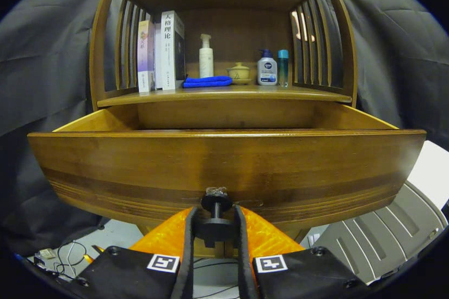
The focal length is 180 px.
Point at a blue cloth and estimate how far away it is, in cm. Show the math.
Location: (207, 81)
Edges: (182, 83), (232, 80)
Apparent span = sqrt((232 - 182)**2 + (83 - 80)**2) = 50 px
Physical span ~ 13.7 cm
Distance from the camera = focal length * physical span / apparent span = 180 * 13.7 / 50 = 49.3 cm
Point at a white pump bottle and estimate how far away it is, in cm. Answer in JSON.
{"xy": [206, 56], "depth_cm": 48.6}
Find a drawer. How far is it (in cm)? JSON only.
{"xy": [227, 170], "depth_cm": 14.5}
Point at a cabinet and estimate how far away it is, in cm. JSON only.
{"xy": [222, 40], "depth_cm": 55.1}
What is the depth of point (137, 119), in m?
0.447
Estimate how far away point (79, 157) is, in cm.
14.9
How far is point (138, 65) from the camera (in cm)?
39.6
